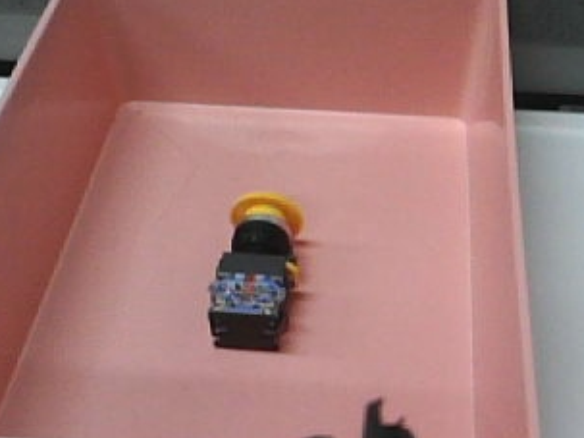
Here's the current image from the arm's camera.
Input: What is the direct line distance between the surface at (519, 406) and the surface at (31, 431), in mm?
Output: Estimated: 224 mm.
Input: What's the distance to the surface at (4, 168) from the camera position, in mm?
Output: Around 443 mm.
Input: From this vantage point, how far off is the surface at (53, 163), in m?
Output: The depth is 0.497 m.
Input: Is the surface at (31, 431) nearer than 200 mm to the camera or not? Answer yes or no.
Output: no
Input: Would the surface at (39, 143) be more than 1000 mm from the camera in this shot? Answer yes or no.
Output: no
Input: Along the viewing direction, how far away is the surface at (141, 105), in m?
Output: Estimated at 0.596 m.
